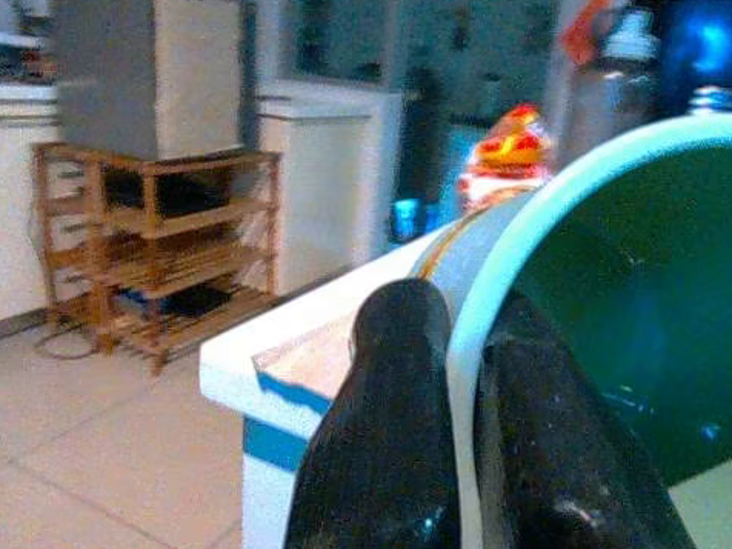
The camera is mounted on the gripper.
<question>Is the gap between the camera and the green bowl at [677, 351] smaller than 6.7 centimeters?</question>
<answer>No.</answer>
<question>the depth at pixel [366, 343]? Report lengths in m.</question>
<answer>0.075 meters.</answer>
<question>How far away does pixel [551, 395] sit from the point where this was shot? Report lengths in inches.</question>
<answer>2.6 inches.</answer>
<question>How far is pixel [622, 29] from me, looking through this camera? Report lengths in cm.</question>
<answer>65.5 centimeters.</answer>
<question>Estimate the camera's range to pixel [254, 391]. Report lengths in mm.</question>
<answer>340 millimeters.</answer>
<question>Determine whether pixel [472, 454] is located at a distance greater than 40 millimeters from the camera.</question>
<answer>Yes.</answer>
